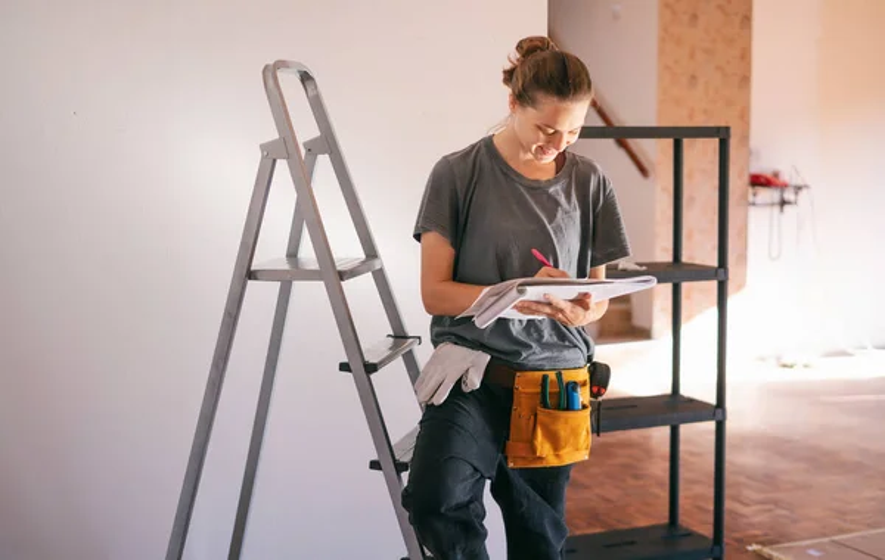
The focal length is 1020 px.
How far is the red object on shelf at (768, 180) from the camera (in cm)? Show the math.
Edges: (748, 181), (788, 182)
True span ≈ 30.5 cm
Span in pixels = √((788 - 748)² + (182 - 181)²) = 40 px
Depth = focal length × true span / span in pixels = 1020 × 30.5 / 40 = 777.8 cm
